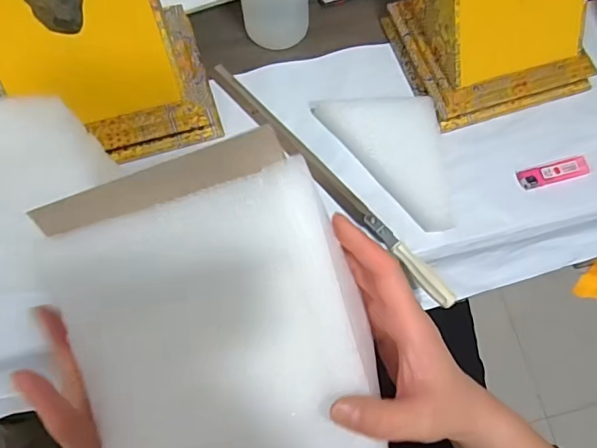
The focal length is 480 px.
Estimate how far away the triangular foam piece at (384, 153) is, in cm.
51.9
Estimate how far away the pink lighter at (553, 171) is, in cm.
52.5
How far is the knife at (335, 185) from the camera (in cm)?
51.4
